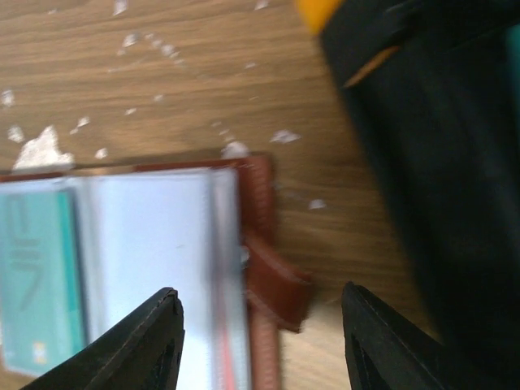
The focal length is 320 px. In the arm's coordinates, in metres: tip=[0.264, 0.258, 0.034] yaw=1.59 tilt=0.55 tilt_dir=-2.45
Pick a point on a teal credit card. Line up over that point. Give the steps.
Teal credit card: at (41, 298)
Going straight down, the gripper lands at: (275, 292)
Offset right in the image: about -0.111 m
Offset up in the image: about -0.014 m
Image right, in the arm's axes = (cos(yaw), sin(yaw)) = (cos(1.59), sin(1.59)) = (-0.019, 1.000)
Image up, in the arm's axes = (-sin(yaw), cos(yaw)) = (-1.000, -0.019)
Move = offset right * image right + offset up * image up = -0.111 * (-0.019, 1.000) + (-0.014) * (-1.000, -0.019) = (0.016, -0.111) m
Goal = tip + move = (0.264, 0.258) + (0.016, -0.111) = (0.280, 0.147) m
Distance to move = sqrt(0.016^2 + (-0.111)^2) = 0.112 m
Lined up before the move (within 0.02 m)? 0.112 >= 0.02, so no
